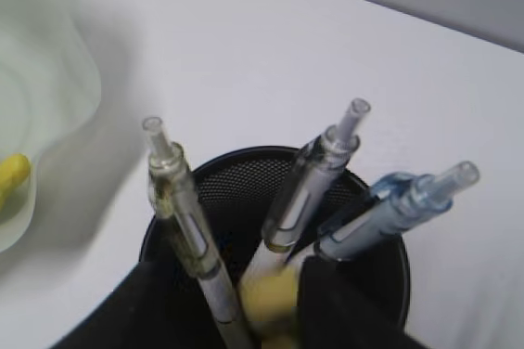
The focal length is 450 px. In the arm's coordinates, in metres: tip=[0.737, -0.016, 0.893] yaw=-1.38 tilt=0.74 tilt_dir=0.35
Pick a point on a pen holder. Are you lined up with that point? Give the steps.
Pen holder: pixel (238, 184)
Spot straight below the gripper: (244, 308)
Gap right in the picture ≈ 0.000 m
Gap up in the picture ≈ 0.043 m
Picture right, in the arm's axes = (cos(yaw), sin(yaw)) = (cos(-1.38), sin(-1.38)) = (0.190, -0.982)
Picture up, in the arm's axes = (-sin(yaw), cos(yaw)) = (0.982, 0.190)
Move = gap right × picture right + gap up × picture up = 0.000 × (0.190, -0.982) + 0.043 × (0.982, 0.190) = (0.042, 0.008) m
Goal = tip + move = (0.737, -0.016) + (0.042, 0.008) = (0.779, -0.008) m
Distance to move = √(0.042² + 0.008²) = 0.043 m
Lined up (within 0.02 m)? 0.043 ≥ 0.02, so no
